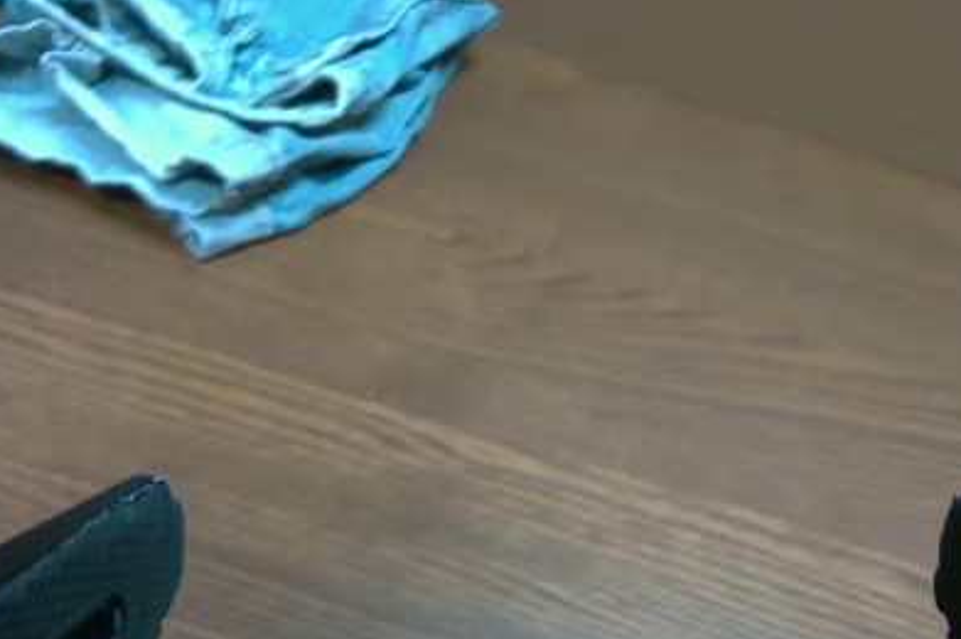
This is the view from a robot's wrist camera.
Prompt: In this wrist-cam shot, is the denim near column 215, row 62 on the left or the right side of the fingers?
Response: left

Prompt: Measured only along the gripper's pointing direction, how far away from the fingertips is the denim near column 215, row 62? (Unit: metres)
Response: 0.342 metres

